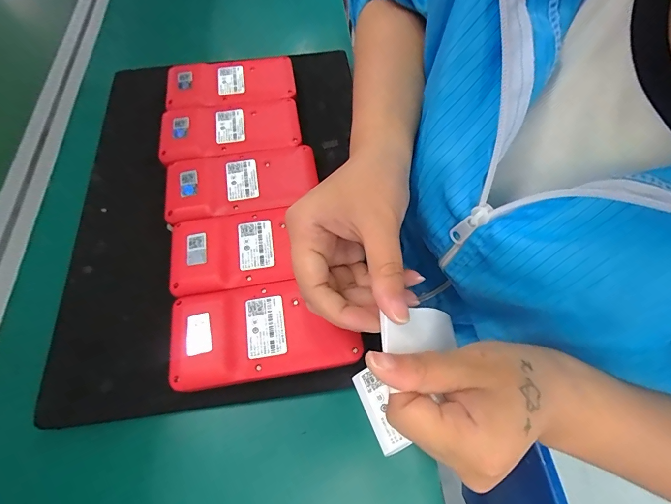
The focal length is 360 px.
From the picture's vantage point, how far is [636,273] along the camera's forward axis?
0.156 meters

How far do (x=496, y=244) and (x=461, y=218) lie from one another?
0.025 metres

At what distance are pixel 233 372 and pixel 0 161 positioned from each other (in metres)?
1.628

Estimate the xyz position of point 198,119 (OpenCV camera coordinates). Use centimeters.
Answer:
(-12.3, -11.9, 32.4)

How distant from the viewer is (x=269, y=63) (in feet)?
1.194

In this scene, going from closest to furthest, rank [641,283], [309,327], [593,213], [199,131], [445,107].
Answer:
[641,283] < [593,213] < [445,107] < [309,327] < [199,131]

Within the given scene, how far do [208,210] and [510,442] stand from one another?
243 millimetres

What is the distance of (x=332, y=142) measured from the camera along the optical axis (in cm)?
33.3

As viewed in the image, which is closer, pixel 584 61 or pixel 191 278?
pixel 584 61

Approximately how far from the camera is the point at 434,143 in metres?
0.207

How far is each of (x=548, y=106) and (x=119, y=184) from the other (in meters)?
0.334

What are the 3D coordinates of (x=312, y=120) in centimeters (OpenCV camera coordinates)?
(-2.2, -12.4, 34.1)

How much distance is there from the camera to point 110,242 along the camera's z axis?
291mm

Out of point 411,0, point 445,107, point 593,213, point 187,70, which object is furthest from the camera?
point 187,70

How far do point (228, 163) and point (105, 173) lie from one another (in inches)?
4.72

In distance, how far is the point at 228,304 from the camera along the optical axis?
242mm

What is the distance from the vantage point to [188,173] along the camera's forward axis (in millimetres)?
291

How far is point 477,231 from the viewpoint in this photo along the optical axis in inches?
8.05

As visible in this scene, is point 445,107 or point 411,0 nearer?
point 445,107

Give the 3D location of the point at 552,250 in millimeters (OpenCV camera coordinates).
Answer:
(109, -1, 180)

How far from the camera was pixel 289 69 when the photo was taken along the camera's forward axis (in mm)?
360

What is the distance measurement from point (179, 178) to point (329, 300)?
0.597 feet

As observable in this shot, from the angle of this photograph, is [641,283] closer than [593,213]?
Yes
